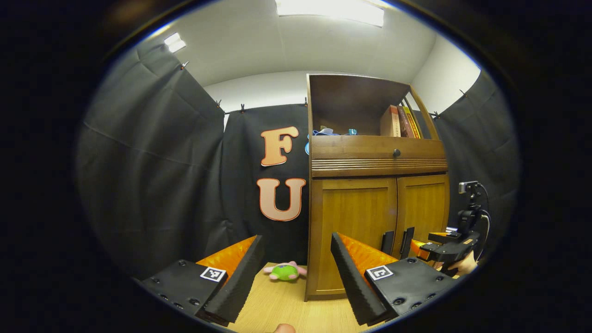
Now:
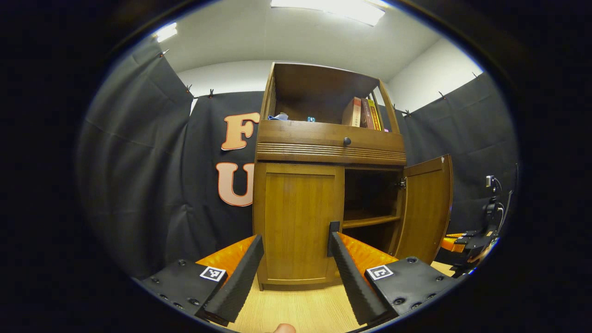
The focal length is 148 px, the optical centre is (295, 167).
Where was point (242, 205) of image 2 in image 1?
[285, 220]
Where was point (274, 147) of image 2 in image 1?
[328, 163]
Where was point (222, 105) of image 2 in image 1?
[256, 120]
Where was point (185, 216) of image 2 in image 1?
[225, 232]
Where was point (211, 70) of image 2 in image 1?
[236, 86]
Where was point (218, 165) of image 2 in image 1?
[259, 181]
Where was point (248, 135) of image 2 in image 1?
[287, 150]
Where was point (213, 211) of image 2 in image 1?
[253, 226]
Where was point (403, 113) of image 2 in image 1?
[432, 115]
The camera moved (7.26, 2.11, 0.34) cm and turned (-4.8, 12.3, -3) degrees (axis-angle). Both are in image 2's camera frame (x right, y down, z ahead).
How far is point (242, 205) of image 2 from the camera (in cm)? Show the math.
Match in image 1: (285, 220)
Lens distortion: too large to triangulate
Estimated depth ≈ 91.2 cm
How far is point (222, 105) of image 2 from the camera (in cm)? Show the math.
Match in image 1: (256, 120)
Lens distortion: too large to triangulate
Estimated depth ≈ 99.7 cm
